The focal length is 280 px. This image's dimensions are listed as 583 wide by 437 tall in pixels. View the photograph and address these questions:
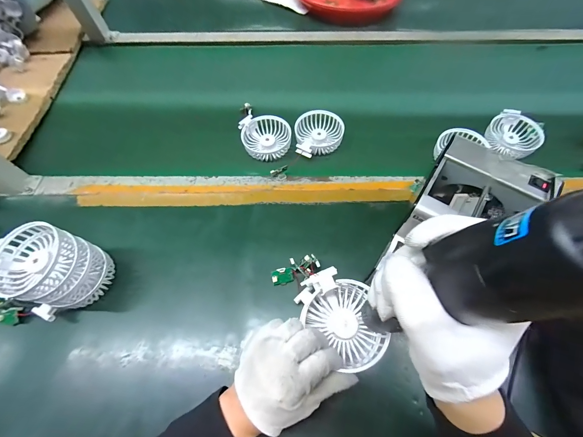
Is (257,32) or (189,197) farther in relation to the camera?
(257,32)

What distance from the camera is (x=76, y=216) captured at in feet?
1.579

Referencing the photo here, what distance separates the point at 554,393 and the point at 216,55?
2.648 feet

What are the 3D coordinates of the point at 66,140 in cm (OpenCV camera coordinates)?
(-44.0, -15.3, 57.2)

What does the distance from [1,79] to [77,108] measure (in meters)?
0.176

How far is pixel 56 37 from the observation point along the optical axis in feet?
2.320

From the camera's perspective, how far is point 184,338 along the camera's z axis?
1.248ft

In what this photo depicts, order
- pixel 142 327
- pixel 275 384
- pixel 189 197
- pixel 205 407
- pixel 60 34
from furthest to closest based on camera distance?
pixel 60 34, pixel 189 197, pixel 142 327, pixel 205 407, pixel 275 384

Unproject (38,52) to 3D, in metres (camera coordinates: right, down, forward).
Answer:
(-0.569, -0.374, 0.664)

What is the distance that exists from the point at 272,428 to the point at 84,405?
0.262 m

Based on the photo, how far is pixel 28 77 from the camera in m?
0.626

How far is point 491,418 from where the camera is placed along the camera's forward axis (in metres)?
0.178

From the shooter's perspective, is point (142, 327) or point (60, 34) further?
point (60, 34)

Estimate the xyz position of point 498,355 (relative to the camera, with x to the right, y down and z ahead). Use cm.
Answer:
(11.6, 7.7, 14.9)

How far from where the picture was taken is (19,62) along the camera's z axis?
64.2 centimetres

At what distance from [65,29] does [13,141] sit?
0.377 meters

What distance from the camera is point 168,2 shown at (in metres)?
0.818

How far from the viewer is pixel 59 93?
62.0 cm

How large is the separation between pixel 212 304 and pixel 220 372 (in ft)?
0.289

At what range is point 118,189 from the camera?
19.19 inches

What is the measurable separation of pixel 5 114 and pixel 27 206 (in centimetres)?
23.3

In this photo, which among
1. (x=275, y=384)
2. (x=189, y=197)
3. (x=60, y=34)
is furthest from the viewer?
(x=60, y=34)

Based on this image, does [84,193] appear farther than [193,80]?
No
